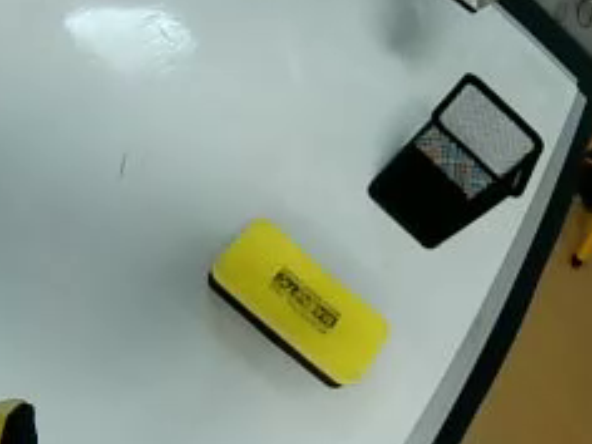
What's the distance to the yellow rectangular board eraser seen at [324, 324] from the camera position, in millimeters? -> 305 millimeters
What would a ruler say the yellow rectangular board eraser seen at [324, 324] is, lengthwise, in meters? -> 0.11 meters
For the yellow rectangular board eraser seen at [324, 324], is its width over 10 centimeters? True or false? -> false
